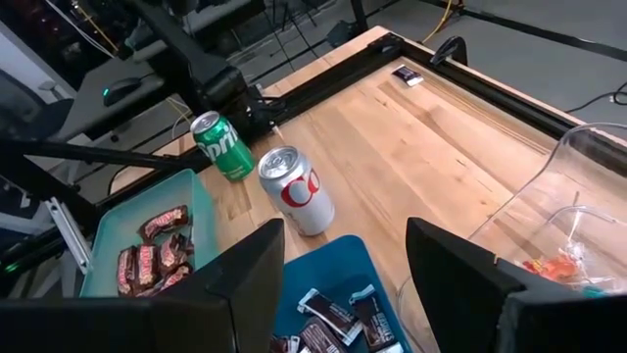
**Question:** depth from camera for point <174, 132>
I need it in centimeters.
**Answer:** about 275.9 cm

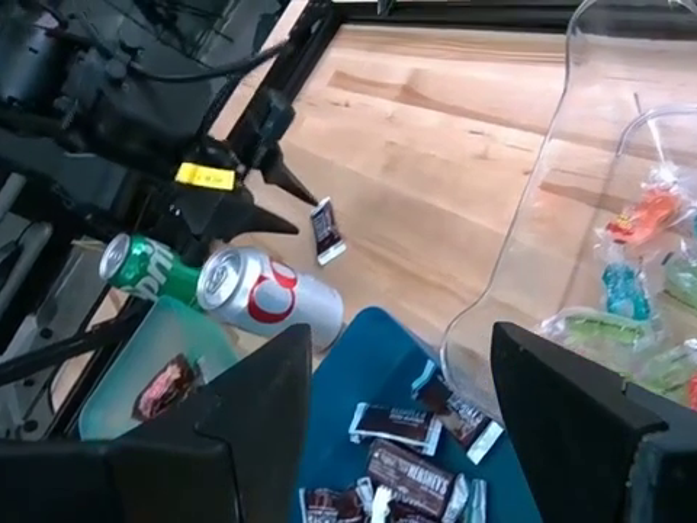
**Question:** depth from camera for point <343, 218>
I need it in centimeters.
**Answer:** about 49.4 cm

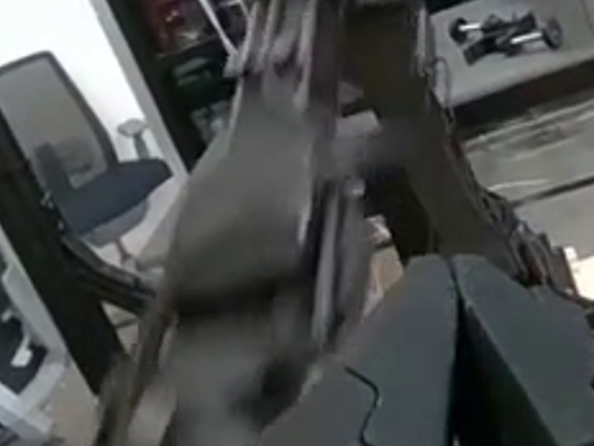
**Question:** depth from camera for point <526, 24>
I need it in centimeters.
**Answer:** about 120.0 cm

